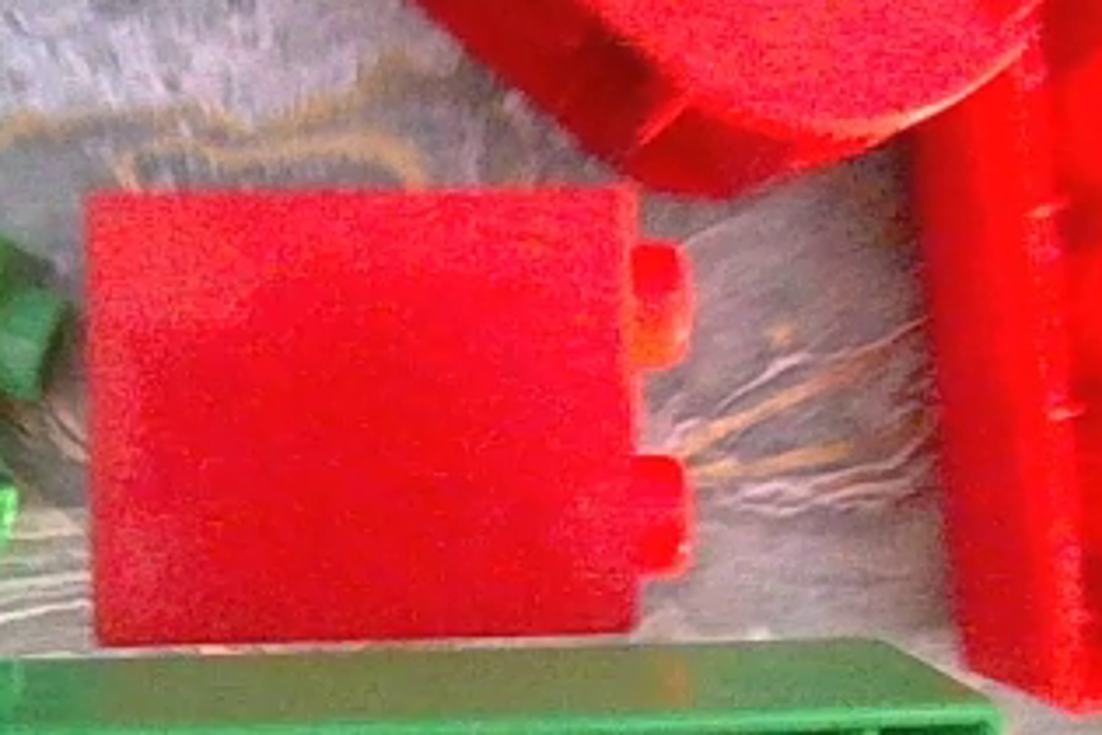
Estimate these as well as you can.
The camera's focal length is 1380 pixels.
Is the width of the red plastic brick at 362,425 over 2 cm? Yes.
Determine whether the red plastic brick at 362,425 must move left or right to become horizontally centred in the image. right
